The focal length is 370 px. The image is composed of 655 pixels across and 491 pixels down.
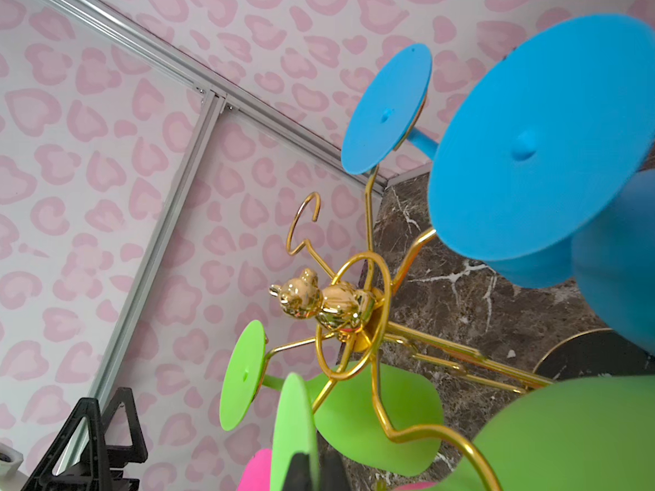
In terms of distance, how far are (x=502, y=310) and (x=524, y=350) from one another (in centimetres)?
5.6

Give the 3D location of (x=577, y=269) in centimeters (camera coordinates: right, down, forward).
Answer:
(11.8, 1.1, 18.2)

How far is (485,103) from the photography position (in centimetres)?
14.7

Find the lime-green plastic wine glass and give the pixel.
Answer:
(649, 475)

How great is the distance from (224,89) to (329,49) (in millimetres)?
244

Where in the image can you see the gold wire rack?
(345, 304)

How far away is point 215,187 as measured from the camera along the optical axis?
2.383 ft

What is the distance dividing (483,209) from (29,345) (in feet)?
2.325

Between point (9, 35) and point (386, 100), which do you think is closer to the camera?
point (386, 100)

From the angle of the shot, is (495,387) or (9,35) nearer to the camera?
(495,387)

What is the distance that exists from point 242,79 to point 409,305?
1.605 feet

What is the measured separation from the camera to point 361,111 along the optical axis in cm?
26.3

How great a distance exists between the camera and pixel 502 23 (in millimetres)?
451

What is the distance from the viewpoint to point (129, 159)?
65.7 cm

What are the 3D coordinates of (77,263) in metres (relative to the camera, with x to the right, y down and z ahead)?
(-0.422, 0.029, 0.610)

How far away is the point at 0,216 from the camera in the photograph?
0.567m

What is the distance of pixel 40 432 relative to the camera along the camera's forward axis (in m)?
0.568

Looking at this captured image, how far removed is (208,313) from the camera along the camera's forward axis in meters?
0.703

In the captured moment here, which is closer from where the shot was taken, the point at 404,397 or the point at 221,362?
the point at 404,397
